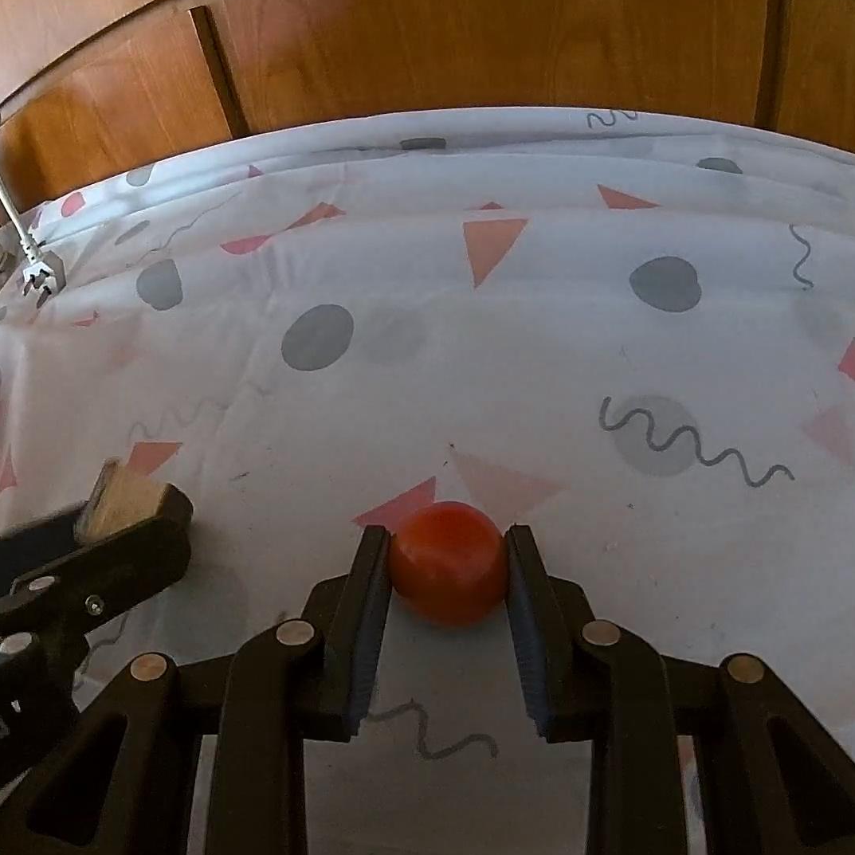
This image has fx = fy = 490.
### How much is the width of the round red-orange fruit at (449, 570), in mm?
Probably around 28 millimeters.

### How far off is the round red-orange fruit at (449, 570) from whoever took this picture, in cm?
Maybe 10.5 centimeters.

